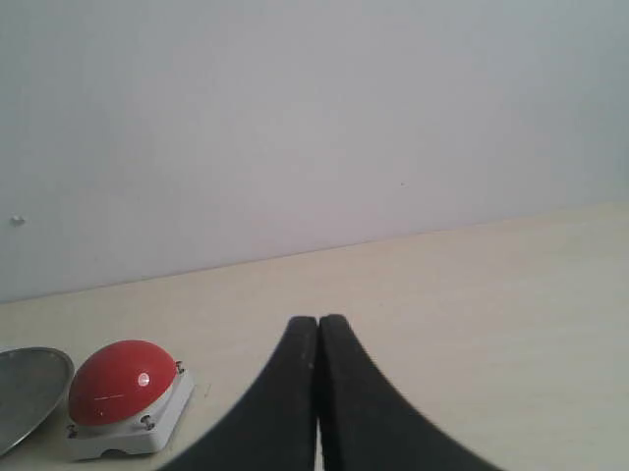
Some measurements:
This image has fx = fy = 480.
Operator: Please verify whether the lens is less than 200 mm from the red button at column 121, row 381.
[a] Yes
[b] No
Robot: [b]
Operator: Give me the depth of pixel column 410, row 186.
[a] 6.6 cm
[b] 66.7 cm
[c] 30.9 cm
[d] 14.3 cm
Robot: [b]
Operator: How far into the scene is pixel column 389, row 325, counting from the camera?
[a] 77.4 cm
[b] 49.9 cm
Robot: [b]
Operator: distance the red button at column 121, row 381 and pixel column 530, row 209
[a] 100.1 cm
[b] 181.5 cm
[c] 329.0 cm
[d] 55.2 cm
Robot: [d]
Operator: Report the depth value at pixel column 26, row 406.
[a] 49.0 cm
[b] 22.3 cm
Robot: [a]
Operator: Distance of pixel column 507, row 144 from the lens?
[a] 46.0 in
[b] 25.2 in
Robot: [b]
